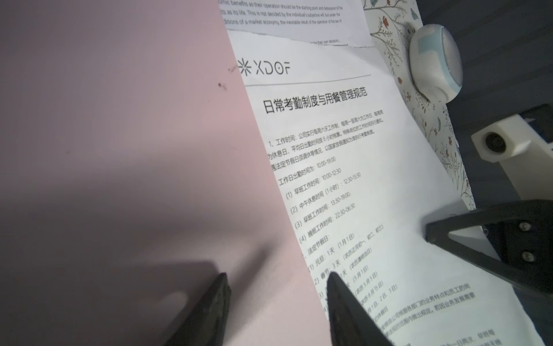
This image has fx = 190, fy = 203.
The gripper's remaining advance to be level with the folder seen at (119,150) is 13 mm.
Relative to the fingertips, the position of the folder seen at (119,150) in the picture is higher.
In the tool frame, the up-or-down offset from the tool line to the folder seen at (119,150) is 60 mm up.
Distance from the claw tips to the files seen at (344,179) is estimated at 98 mm.
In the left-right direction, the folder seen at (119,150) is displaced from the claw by 62 mm to the left.
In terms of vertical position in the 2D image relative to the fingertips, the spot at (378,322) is further down.
